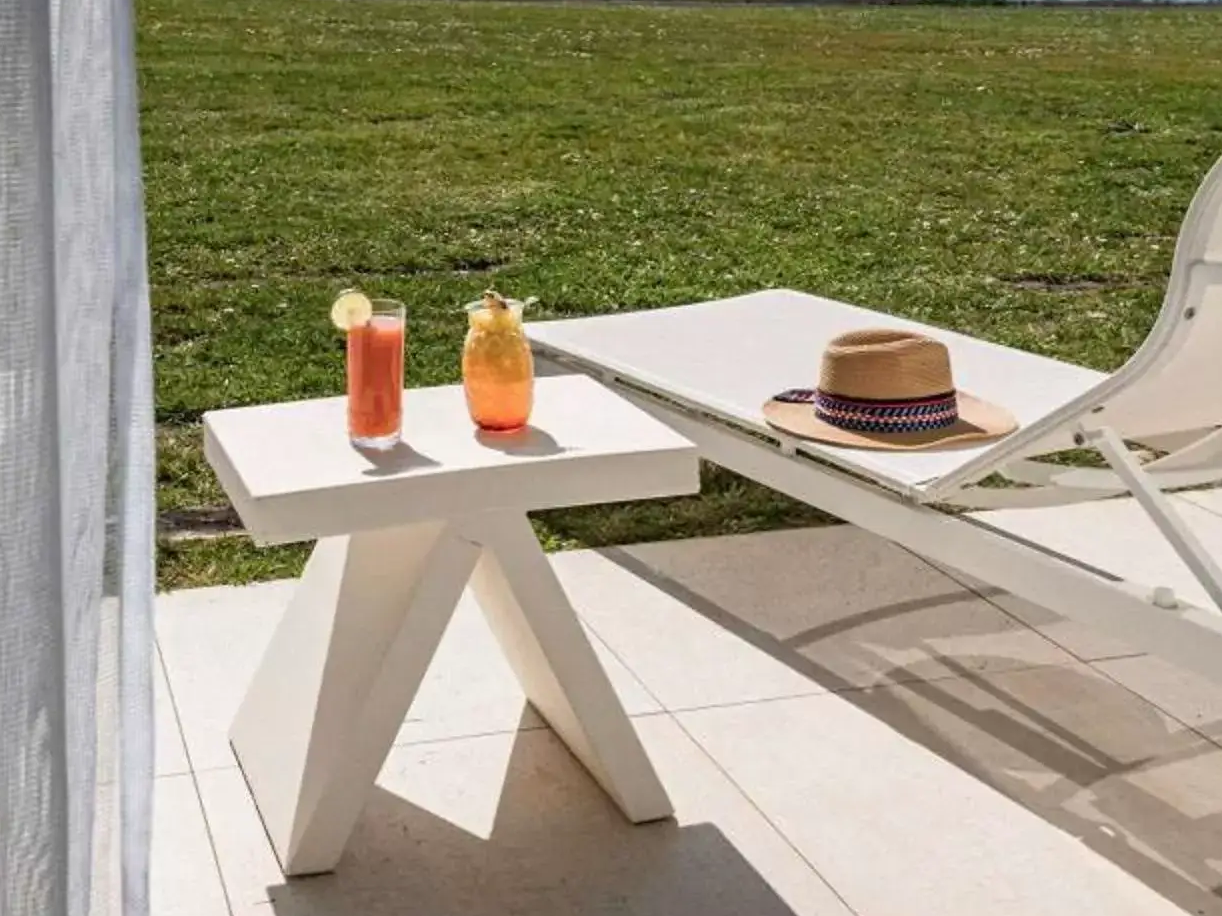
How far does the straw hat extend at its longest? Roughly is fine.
33cm
